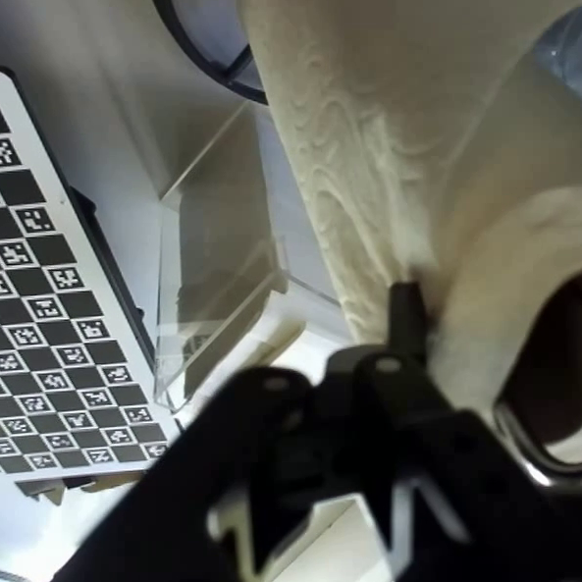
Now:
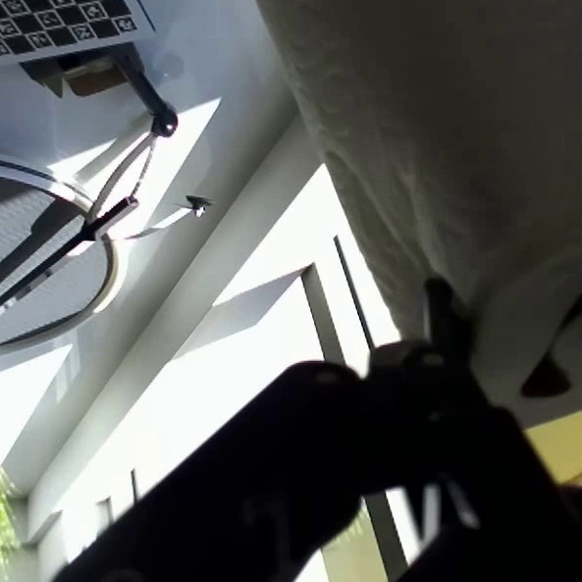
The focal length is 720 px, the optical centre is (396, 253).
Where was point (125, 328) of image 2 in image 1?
out of view
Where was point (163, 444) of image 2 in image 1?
out of view
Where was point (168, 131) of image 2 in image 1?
hidden
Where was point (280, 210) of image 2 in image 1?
out of view
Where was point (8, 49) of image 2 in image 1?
out of view
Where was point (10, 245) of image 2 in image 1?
out of view
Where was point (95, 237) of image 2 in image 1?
out of view
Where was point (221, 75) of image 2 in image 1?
hidden
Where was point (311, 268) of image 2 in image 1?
out of view
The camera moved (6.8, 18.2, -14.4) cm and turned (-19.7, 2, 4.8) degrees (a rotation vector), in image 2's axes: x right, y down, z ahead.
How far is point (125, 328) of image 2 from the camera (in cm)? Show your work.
Match in image 1: out of view, so can't triangulate
Depth by eye ≈ 121.9 cm
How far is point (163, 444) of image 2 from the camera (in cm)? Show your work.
Match in image 1: out of view, so can't triangulate
Depth by eye ≈ 143.1 cm
